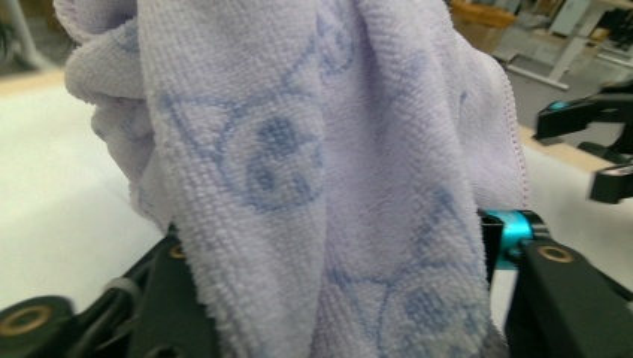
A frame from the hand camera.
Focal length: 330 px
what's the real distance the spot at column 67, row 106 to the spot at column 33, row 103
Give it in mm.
24 millimeters
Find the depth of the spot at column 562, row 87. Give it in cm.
265.9 centimeters
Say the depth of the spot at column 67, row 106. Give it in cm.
26.0 centimeters
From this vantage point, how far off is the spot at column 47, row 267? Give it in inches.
6.2 inches
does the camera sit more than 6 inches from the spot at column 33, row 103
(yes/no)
yes
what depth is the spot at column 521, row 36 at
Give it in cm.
367.2 centimeters
